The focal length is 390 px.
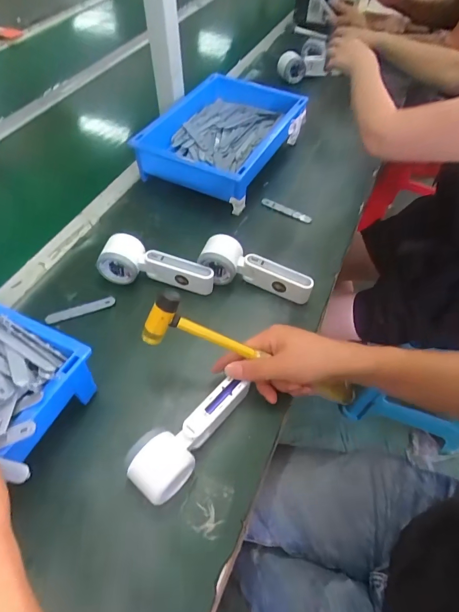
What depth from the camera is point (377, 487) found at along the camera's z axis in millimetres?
496

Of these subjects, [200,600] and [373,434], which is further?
[373,434]

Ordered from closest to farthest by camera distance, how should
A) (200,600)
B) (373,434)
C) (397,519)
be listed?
(200,600)
(397,519)
(373,434)

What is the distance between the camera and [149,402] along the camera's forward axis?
474 mm

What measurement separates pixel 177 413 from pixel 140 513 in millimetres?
112

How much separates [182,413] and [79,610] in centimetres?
20.3

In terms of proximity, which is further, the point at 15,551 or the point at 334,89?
the point at 334,89

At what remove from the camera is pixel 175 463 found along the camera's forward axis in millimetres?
390

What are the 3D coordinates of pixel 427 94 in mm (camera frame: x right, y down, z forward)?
(504, -538, 987)

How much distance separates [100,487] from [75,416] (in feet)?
0.29

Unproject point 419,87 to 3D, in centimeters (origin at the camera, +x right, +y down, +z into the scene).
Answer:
(48.1, -55.4, 98.2)

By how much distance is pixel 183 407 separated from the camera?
0.47 meters

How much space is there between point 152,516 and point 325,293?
1.211 feet

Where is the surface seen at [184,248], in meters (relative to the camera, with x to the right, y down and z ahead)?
(-0.079, -0.100, 0.677)

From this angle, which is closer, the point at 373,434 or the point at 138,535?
the point at 138,535

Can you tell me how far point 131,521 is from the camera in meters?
0.40

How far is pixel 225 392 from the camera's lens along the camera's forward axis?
43.9cm

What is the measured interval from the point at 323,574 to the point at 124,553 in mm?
268

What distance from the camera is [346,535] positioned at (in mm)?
482

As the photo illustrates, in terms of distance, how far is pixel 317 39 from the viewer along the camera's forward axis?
107.6 cm

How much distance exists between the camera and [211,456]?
441mm

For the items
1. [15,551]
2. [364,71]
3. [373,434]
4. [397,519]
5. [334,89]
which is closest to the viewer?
[15,551]

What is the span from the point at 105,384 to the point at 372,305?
0.60 m
